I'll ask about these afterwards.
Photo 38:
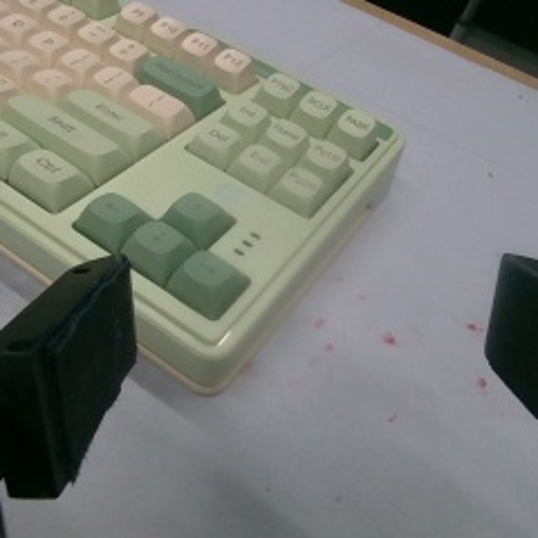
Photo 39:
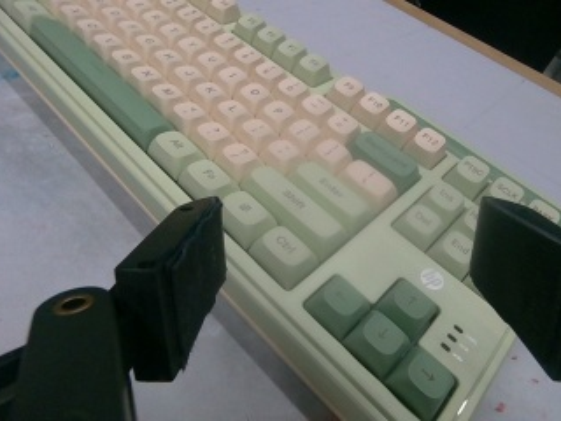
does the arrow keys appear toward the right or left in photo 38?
left
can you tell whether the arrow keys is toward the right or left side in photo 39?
right
